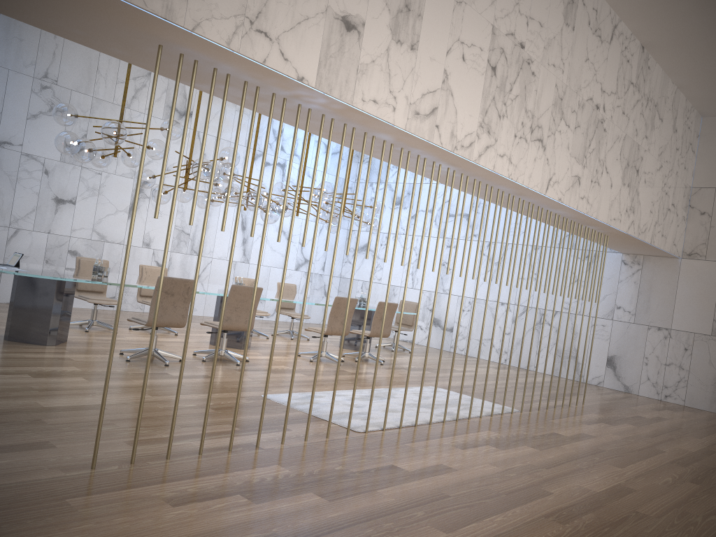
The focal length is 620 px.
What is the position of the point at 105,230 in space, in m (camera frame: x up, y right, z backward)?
(0.70, -4.62, -11.37)

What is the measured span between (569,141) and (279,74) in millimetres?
4246

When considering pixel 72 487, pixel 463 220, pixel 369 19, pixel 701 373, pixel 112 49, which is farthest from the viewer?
pixel 463 220

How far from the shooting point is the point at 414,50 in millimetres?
4821

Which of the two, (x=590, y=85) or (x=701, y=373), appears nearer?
(x=590, y=85)

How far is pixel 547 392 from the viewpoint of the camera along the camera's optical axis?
376 inches

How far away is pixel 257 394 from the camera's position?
6.18 m

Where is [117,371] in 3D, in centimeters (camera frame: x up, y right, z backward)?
(-104, -242, -625)

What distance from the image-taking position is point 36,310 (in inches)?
277

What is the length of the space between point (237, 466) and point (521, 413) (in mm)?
4410

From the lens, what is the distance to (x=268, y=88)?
4.28 meters

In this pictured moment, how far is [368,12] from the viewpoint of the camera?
4.41 metres

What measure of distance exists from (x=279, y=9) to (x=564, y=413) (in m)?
6.16

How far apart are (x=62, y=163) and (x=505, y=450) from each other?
8.93 m

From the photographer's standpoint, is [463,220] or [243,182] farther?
[463,220]

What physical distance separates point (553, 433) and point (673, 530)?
2.49m

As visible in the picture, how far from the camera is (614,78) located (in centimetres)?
779

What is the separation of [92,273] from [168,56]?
14.9 ft

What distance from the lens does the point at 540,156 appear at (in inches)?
258

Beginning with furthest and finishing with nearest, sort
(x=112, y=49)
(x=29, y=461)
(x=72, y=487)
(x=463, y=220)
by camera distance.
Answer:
(x=463, y=220) → (x=112, y=49) → (x=29, y=461) → (x=72, y=487)

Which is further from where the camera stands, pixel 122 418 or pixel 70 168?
pixel 70 168

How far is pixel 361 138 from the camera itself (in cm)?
538

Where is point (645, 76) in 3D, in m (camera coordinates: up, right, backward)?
(2.66, 3.97, -8.58)
